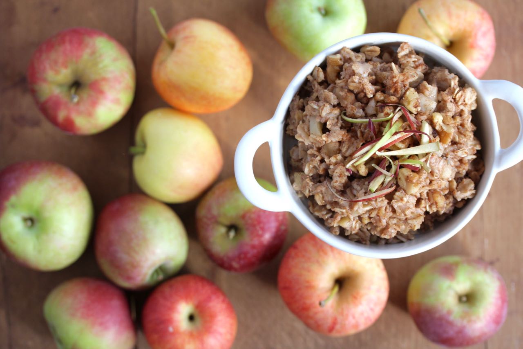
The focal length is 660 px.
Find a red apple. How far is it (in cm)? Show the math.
Location: (332, 287)
Endpoints: (281, 264), (382, 310)
Apparent size = sqrt((382 - 281)^2 + (310 - 264)^2) = 111 px
Physical size: about 7.4 cm
Distance from the camera = focal length * physical size / apparent size = 660 * 7.4 / 111 = 44.0 cm
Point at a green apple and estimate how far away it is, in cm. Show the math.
Location: (175, 155)
Endpoints: (153, 110), (195, 197)
Apparent size = sqrt((195 - 153)^2 + (197 - 110)^2) = 97 px
Physical size: about 6.6 cm
Distance from the camera = focal length * physical size / apparent size = 660 * 6.6 / 97 = 44.9 cm
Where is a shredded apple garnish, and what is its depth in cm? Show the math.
Location: (391, 151)
Endpoints: (343, 199), (423, 122)
Apparent size = sqrt((423 - 343)^2 + (199 - 122)^2) = 111 px
Physical size: about 5.5 cm
Distance from the camera = focal length * physical size / apparent size = 660 * 5.5 / 111 = 32.7 cm
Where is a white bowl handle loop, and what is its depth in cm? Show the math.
Location: (249, 173)
Endpoints: (250, 129), (263, 209)
Apparent size = sqrt((263 - 250)^2 + (209 - 129)^2) = 81 px
Physical size: about 4.2 cm
Distance from the camera = focal length * physical size / apparent size = 660 * 4.2 / 81 = 34.2 cm
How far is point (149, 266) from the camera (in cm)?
44.4
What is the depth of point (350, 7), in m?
0.433
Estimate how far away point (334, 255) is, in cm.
43.5
